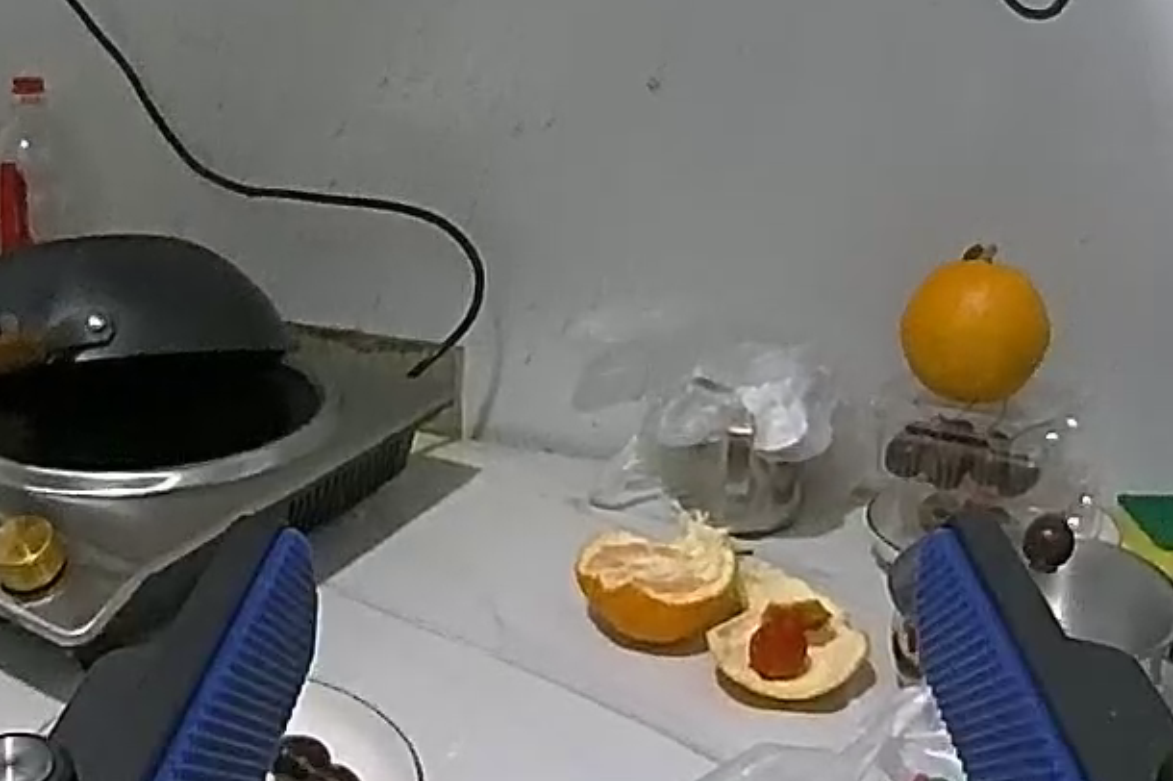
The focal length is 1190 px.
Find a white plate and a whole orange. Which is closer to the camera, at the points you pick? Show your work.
White plate: pixel (337, 720), depth ≈ 52.1 cm
Whole orange: pixel (977, 320), depth ≈ 69.5 cm
Compare the depths: 52.1 < 69.5
Closer to the camera: white plate
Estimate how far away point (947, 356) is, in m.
0.702
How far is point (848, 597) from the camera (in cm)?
72.7
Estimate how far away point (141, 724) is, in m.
0.085
